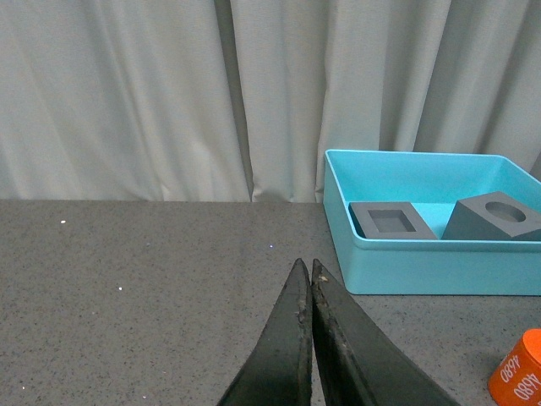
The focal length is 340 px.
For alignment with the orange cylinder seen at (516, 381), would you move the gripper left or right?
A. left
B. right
B

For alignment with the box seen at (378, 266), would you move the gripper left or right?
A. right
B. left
A

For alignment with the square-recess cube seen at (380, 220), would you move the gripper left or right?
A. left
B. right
B

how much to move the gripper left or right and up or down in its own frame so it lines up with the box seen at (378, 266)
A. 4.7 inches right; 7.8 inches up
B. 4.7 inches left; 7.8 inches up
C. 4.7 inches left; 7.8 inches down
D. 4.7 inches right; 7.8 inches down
D

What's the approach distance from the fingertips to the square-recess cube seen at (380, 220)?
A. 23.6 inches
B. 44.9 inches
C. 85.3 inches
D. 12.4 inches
D

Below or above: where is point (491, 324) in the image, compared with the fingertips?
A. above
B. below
B

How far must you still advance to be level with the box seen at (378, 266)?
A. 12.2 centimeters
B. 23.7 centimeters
B

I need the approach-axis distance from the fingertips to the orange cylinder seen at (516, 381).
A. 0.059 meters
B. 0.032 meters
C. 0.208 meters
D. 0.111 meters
D

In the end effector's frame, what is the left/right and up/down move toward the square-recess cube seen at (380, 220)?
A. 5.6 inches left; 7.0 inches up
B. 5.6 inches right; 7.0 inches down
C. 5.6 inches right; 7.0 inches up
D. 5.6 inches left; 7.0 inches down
B

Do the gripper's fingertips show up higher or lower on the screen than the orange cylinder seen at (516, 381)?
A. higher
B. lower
A

